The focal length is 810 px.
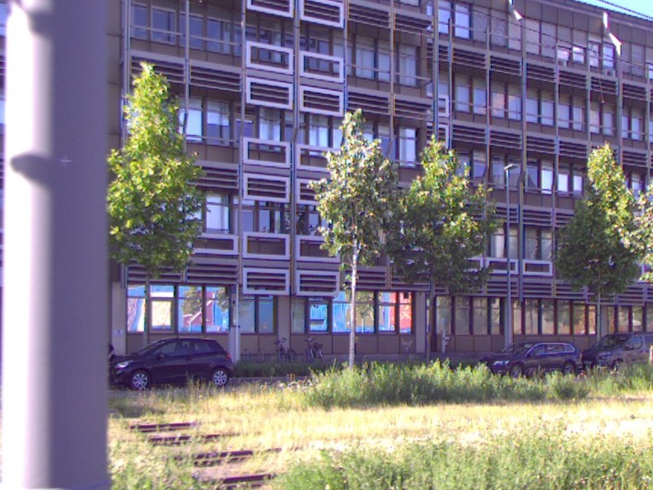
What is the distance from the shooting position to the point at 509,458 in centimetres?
593

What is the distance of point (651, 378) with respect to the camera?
18548 millimetres

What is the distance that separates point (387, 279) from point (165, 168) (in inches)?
597

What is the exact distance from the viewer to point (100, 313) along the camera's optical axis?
2.80 meters

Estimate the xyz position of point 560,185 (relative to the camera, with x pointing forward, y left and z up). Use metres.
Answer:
(47.69, -13.86, 3.36)

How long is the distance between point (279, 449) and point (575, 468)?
123 inches

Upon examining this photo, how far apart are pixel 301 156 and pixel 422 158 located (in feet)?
24.4

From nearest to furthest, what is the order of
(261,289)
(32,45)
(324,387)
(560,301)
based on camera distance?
(32,45) < (324,387) < (261,289) < (560,301)

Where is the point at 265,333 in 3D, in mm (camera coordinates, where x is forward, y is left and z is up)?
(36985, 2761, -3951)

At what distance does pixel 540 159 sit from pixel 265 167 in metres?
19.2

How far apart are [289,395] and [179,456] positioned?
7.47 m

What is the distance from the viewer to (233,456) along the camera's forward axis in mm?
8141

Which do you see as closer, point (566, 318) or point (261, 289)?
point (261, 289)

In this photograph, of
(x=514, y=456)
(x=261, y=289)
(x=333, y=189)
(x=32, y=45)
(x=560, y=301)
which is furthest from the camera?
(x=560, y=301)

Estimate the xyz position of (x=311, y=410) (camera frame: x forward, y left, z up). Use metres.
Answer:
(11.61, 0.20, -2.31)

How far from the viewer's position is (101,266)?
2796mm

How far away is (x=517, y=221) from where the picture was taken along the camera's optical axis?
45709 mm

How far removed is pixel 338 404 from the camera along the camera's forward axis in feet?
41.0

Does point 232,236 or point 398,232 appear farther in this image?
point 232,236

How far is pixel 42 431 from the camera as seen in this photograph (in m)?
9.37

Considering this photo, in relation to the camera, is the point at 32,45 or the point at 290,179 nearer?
the point at 32,45

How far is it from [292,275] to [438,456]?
1213 inches

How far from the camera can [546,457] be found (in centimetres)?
630
